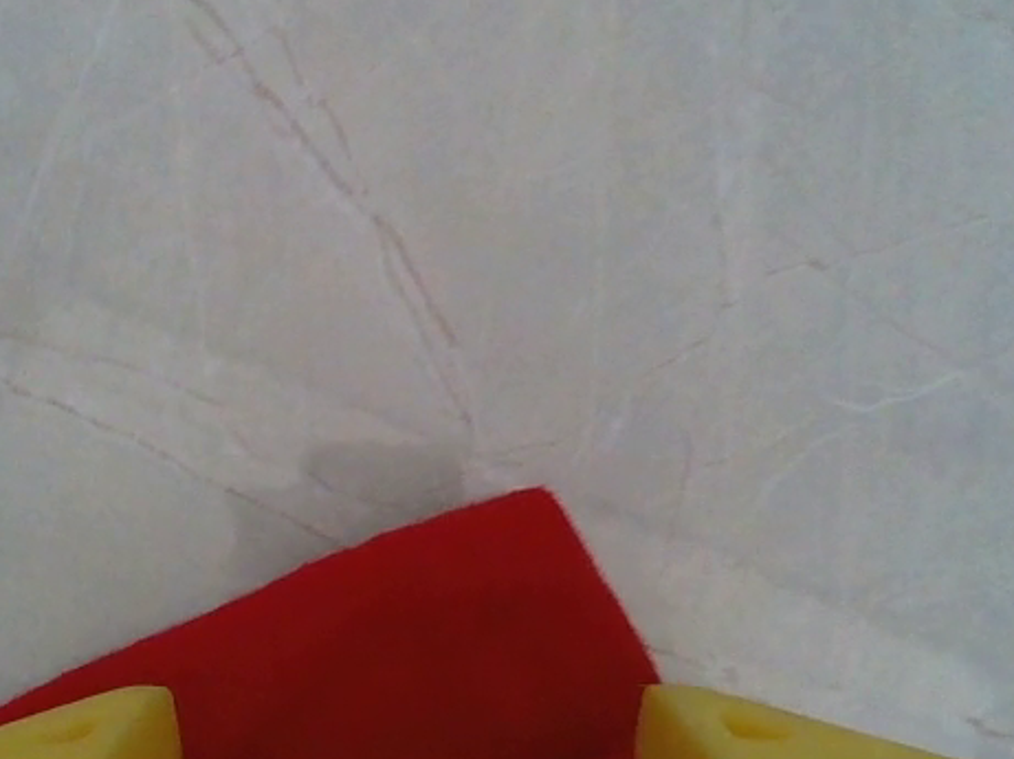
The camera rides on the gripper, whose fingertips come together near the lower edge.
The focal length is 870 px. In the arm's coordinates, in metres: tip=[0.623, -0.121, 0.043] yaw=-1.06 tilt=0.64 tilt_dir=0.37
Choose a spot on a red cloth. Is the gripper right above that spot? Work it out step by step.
Red cloth: at (405, 718)
Going straight down, the gripper lands at: (396, 713)
Error right in the picture ≈ 0.001 m
Error up in the picture ≈ 0.000 m
Picture right, in the arm's axes = (cos(yaw), sin(yaw)) = (cos(-1.06), sin(-1.06)) = (0.489, -0.872)
Picture up, in the arm's axes = (-sin(yaw), cos(yaw)) = (0.872, 0.489)
Move = error right × picture right + error up × picture up = 0.001 × (0.489, -0.872) + 0.000 × (0.872, 0.489) = (0.000, -0.001) m
Goal = tip + move = (0.623, -0.121) + (0.000, -0.001) = (0.623, -0.122) m
Distance to move = √(0.000² + (-0.001)²) = 0.001 m
Lined up (within 0.02 m)? 0.001 < 0.02, so yes
